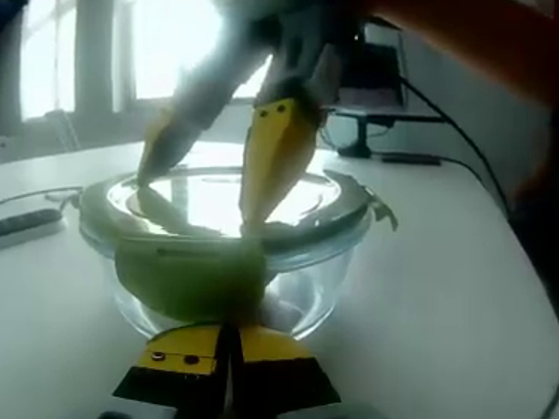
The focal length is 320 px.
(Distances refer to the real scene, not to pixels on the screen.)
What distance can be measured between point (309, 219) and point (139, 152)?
2.892ft

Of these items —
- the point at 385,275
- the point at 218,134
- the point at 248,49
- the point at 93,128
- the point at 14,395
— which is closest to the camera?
the point at 14,395

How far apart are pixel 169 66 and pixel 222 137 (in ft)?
2.125

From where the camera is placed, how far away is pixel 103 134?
2.222 m

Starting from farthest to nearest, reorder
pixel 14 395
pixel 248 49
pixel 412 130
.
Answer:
pixel 412 130, pixel 248 49, pixel 14 395

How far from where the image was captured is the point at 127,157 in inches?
29.95

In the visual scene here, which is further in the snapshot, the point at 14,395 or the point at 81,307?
the point at 81,307

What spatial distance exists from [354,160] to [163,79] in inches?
61.91

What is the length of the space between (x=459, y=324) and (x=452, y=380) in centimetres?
5.3

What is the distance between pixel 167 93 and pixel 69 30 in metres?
1.584

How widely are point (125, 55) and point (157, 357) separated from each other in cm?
243.6

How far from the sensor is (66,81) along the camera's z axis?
90.94 inches

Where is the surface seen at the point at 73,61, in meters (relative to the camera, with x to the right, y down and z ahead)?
(-1.846, -1.354, 2.204)

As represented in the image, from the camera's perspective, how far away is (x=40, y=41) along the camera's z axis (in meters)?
2.404

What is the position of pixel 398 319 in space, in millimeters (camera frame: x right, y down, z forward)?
(75, 68, 177)

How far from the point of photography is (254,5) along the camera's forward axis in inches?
6.61

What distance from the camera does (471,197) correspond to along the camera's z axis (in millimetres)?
468

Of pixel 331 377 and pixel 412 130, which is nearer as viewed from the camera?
pixel 331 377

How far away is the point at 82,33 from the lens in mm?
2075

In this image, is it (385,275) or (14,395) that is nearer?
(14,395)

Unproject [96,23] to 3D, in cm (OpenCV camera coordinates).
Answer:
(-148.9, -157.1, 197.6)

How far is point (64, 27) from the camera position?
2.171 metres

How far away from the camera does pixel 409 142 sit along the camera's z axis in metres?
1.140
